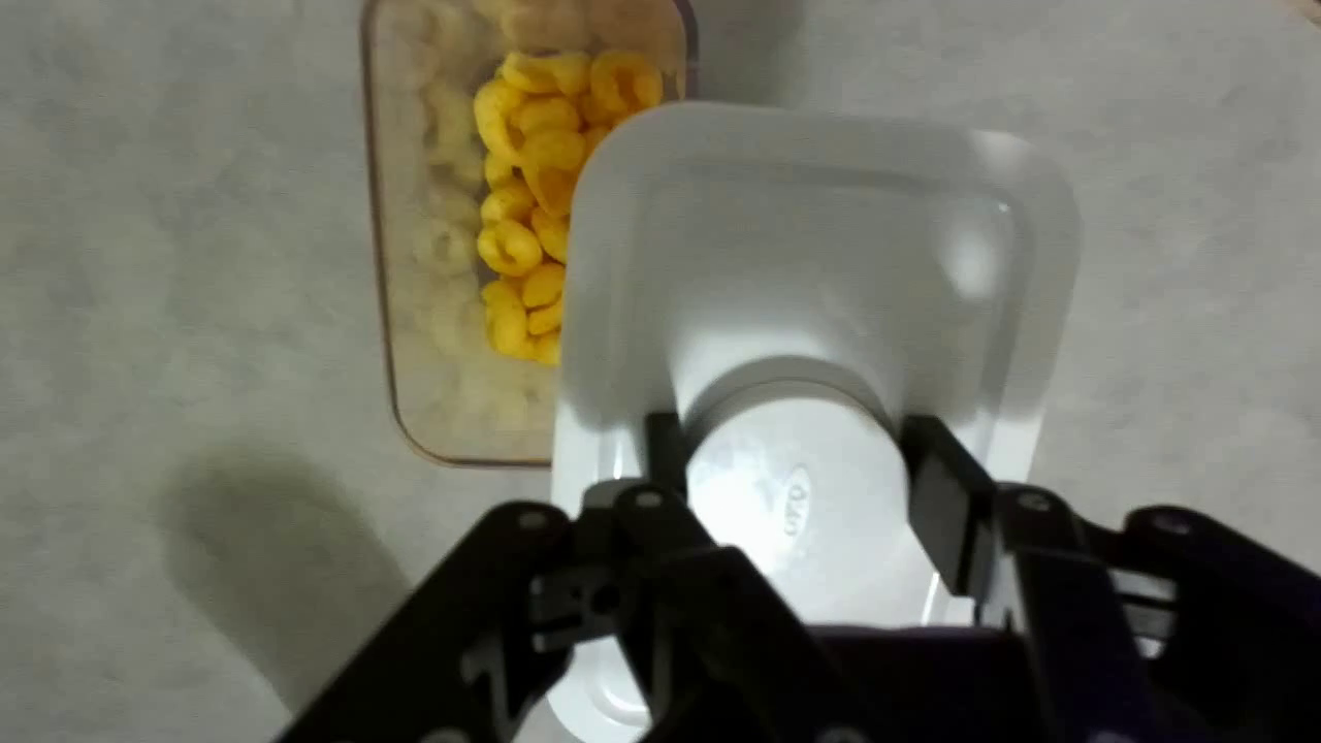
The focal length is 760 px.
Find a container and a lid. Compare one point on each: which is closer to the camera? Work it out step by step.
Container: at (470, 395), depth ~ 41.3 cm
Lid: at (823, 269), depth ~ 16.5 cm
Comparison: 16.5 < 41.3
Closer: lid
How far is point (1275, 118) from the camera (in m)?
0.38
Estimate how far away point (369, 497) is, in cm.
42.9
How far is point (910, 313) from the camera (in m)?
0.17
